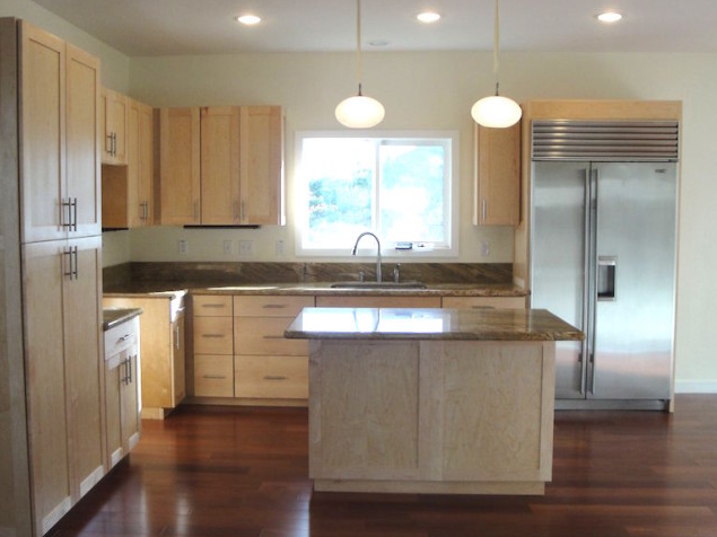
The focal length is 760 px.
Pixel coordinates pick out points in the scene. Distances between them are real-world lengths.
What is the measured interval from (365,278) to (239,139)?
139cm

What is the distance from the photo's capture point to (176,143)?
212 inches

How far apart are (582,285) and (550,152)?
0.92 m

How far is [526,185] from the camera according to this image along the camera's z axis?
5.24 metres

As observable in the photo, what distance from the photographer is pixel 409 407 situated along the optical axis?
3.60m

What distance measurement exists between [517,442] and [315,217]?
8.95 feet

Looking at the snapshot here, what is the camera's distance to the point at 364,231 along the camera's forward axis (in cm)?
579

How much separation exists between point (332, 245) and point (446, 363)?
7.80ft

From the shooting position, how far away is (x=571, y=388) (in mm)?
5258

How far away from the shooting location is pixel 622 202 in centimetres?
519

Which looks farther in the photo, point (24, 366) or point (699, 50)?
point (699, 50)

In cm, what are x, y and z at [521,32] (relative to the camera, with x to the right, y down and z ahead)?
(104, -152, 496)

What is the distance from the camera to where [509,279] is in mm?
5728

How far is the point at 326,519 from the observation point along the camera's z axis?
3396 mm

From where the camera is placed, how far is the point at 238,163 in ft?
17.6

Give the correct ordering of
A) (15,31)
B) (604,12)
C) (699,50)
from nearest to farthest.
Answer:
(15,31) → (604,12) → (699,50)

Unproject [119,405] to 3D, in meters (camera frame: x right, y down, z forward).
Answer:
(-1.25, 0.72, 3.90)

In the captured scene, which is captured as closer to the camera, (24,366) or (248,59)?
(24,366)

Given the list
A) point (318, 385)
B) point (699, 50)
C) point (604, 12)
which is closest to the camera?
point (318, 385)

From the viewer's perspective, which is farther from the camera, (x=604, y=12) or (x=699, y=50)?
(x=699, y=50)

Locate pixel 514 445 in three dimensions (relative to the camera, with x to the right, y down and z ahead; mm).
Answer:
(731, 831, 3622)

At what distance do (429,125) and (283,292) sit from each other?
1685 millimetres

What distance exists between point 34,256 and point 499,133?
343cm
